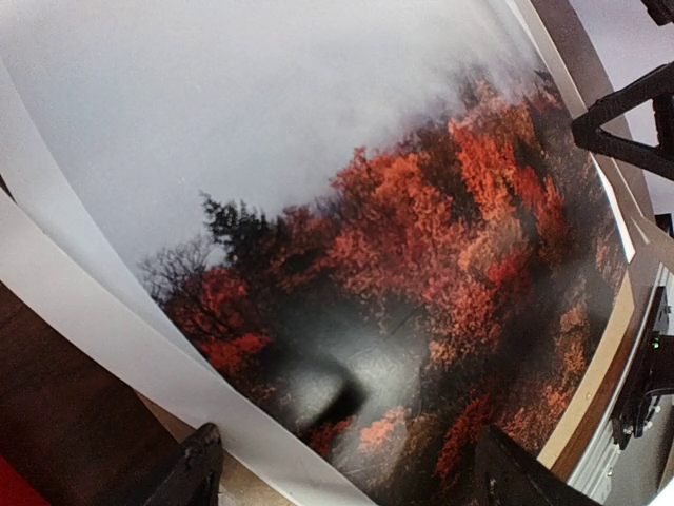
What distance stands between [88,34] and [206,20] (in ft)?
0.137

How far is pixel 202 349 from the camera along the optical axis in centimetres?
9.6

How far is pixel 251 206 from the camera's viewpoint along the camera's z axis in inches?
4.13

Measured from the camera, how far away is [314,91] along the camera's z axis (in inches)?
4.57

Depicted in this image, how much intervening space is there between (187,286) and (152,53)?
77 mm

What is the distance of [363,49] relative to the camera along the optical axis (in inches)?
4.98

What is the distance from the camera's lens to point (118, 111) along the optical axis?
8.5 centimetres

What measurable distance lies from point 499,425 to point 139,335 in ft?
0.536

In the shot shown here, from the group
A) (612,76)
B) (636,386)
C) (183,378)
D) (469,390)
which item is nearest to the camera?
(183,378)

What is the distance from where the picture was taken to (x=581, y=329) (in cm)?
19.6

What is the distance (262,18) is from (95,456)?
15.8 centimetres

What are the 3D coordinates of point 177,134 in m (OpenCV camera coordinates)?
(-0.051, -0.039, 0.094)

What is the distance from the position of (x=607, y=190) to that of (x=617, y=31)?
0.239 m

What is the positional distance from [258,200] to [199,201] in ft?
0.060

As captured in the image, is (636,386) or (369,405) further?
(636,386)

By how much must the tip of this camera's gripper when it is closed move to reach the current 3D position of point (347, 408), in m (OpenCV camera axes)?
(-0.001, -0.003, 0.024)

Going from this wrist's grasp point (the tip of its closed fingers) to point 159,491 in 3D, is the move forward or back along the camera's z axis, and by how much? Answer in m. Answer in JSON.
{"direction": "back", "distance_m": 0.036}

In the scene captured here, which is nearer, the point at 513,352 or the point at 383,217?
the point at 383,217

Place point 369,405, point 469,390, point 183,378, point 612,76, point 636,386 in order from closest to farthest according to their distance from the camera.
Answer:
point 183,378, point 369,405, point 469,390, point 636,386, point 612,76

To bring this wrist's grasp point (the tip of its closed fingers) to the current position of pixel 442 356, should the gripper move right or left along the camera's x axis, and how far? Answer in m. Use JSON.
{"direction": "right", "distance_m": 0.038}

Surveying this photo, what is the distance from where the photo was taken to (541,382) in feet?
0.565

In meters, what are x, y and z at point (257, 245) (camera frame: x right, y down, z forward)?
(-0.027, -0.006, 0.106)

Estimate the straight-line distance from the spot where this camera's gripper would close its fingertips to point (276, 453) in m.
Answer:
0.028

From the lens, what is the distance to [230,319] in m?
0.100

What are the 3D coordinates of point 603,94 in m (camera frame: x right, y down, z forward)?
(0.255, -0.168, 0.259)

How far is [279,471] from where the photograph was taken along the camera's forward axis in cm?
10.4

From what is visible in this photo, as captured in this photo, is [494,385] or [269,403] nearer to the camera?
[269,403]
